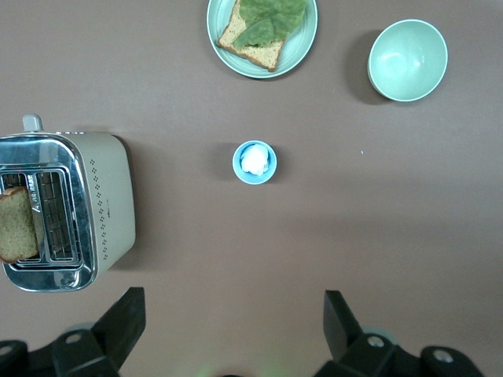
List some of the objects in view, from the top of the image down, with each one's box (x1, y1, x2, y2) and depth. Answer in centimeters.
bread slice: [217, 0, 286, 72]; 55.5 cm
light green plate: [207, 0, 318, 79]; 56.5 cm
green lettuce leaf: [233, 0, 306, 49]; 53.2 cm
mint green bowl: [368, 20, 448, 101]; 56.4 cm
silver toaster: [0, 115, 135, 291]; 44.8 cm
small blue bowl: [233, 141, 277, 185]; 57.9 cm
bread slice: [0, 187, 39, 263]; 43.3 cm

